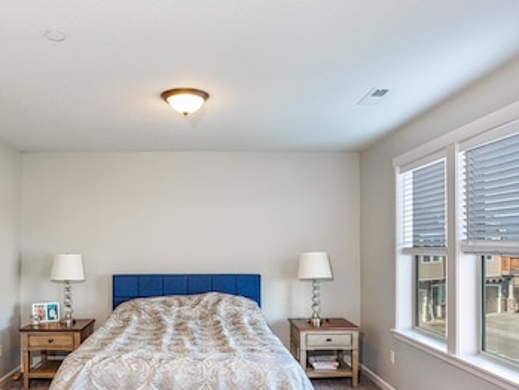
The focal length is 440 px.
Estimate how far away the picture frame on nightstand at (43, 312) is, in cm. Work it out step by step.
Edges: (30, 311), (60, 311)
True size ≈ 30.1 cm
Size in the image = 60 - 30 = 30 px
Distance = focal length * true size / size in the image = 440 * 30.1 / 30 = 441.5 cm
